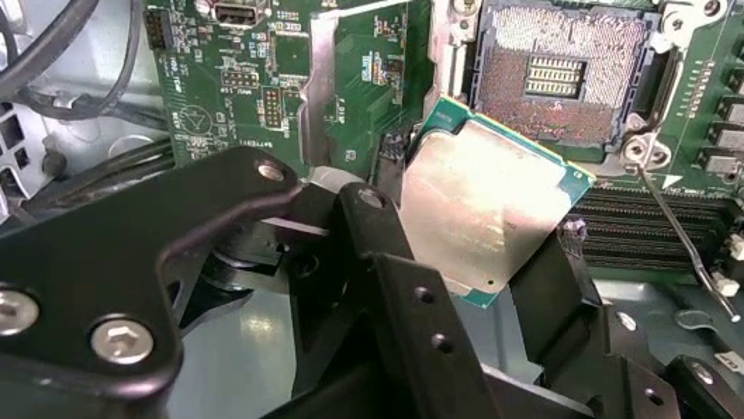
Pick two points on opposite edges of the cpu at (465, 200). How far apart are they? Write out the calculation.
Actual size ≈ 4.2 cm
Endpoints: (406, 166), (541, 244)
Size in the image = sqrt((541 - 406)^2 + (244 - 166)^2) = 156 px
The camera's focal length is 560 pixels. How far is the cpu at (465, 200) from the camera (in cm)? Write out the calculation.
Distance = focal length * actual size / size in the image = 560 * 4.2 / 156 = 15.1 cm
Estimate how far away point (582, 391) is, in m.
0.106
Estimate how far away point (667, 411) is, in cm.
9.3
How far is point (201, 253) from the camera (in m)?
0.092
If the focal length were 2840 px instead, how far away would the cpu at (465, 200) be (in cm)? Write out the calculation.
Distance = focal length * actual size / size in the image = 2840 * 4.2 / 156 = 76.5 cm
